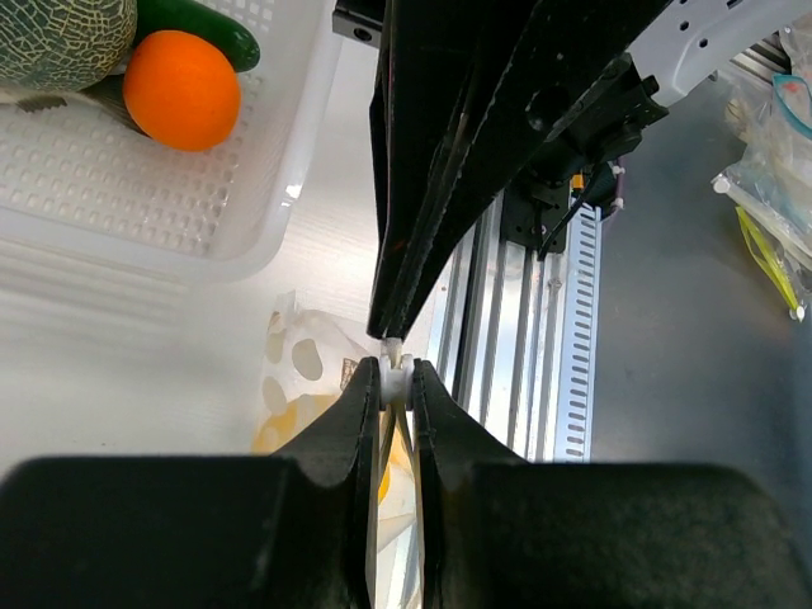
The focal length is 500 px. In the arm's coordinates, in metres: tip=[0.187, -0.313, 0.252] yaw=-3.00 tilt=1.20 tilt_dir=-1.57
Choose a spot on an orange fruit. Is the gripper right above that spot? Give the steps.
Orange fruit: at (182, 88)
Where the gripper would land: (401, 373)
Error right in the picture ≈ -0.098 m
Error up in the picture ≈ 0.203 m
Picture right, in the arm's axes = (cos(yaw), sin(yaw)) = (cos(-3.00), sin(-3.00)) = (-0.990, -0.141)
Picture up, in the arm's axes = (-sin(yaw), cos(yaw)) = (0.141, -0.990)
Move = error right × picture right + error up × picture up = -0.098 × (-0.990, -0.141) + 0.203 × (0.141, -0.990) = (0.126, -0.187) m
New position = tip + move = (0.187, -0.313) + (0.126, -0.187) = (0.313, -0.500) m
Length of the move = √(0.126² + (-0.187)²) = 0.225 m
Lined up (within 0.02 m)? 0.225 ≥ 0.02, so no
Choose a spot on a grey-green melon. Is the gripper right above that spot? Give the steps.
Grey-green melon: at (60, 45)
Where the gripper would land: (401, 373)
Error right in the picture ≈ -0.158 m
Error up in the picture ≈ 0.194 m
Picture right, in the arm's axes = (cos(yaw), sin(yaw)) = (cos(-3.00), sin(-3.00)) = (-0.990, -0.141)
Picture up, in the arm's axes = (-sin(yaw), cos(yaw)) = (0.141, -0.990)
Move = error right × picture right + error up × picture up = -0.158 × (-0.990, -0.141) + 0.194 × (0.141, -0.990) = (0.184, -0.170) m
New position = tip + move = (0.187, -0.313) + (0.184, -0.170) = (0.371, -0.483) m
Length of the move = √(0.184² + (-0.170)²) = 0.251 m
Lined up (within 0.02 m)? 0.251 ≥ 0.02, so no
